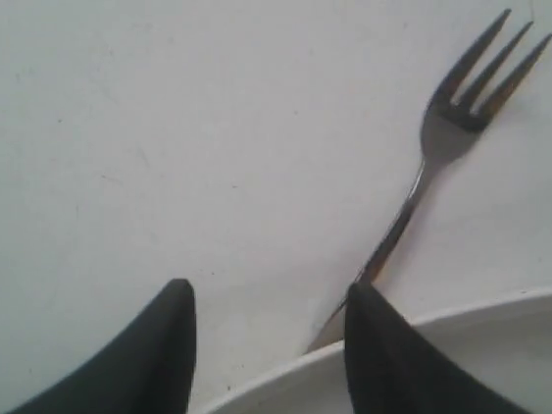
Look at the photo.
Query: how far is the fork at pixel (x=418, y=186) off the gripper centerline, left or right (mm)? Reply in plain English.
Result: The lateral move that lines the hand up with the fork at pixel (x=418, y=186) is 52 millimetres right.
Query: Does the TCP fall short of the fork at pixel (x=418, y=186) after 110 millimetres along its heading? Return a boolean.
Result: false
Query: What is the vertical displacement of the fork at pixel (x=418, y=186) from the gripper axis in the gripper's frame (mm)? Reply in plain English.
Result: The gripper-frame vertical offset from the gripper line to the fork at pixel (x=418, y=186) comes out to 21 millimetres up.
